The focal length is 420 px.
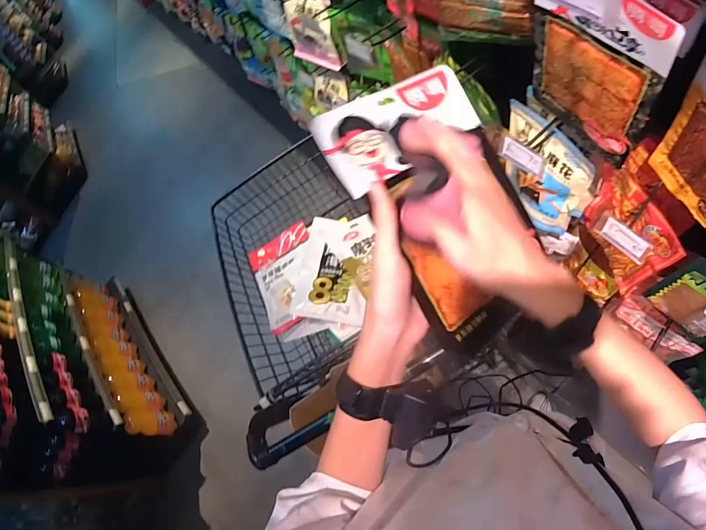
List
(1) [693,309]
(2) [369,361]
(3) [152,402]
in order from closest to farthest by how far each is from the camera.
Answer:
(2) [369,361], (1) [693,309], (3) [152,402]

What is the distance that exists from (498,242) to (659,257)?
39.4 cm

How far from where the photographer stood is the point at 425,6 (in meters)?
0.633

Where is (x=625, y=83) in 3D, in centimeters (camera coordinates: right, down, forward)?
(28.5, -20.9, 35.1)

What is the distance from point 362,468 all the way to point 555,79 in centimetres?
51.9

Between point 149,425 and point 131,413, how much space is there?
0.320 ft

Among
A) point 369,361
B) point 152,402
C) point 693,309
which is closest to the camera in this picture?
point 369,361

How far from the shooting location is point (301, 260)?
0.988 m

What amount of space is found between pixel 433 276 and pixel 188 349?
73.53 inches

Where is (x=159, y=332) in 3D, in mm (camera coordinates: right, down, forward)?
(-1060, 332, 2041)

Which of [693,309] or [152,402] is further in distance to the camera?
[152,402]

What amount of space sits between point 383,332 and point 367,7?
77.1 cm

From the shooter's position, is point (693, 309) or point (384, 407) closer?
point (384, 407)

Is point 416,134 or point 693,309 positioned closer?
point 416,134

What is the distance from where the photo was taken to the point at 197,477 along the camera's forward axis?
5.452ft

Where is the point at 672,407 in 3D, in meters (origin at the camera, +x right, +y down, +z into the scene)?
(0.293, 0.135, 0.285)

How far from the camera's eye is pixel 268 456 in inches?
24.29

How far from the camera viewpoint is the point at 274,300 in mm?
997

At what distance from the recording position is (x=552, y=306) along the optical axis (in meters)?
0.320

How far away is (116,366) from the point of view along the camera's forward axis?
158.6cm

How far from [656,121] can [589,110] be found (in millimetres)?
127

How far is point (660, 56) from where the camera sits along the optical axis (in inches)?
10.89

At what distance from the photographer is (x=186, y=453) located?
167.8cm
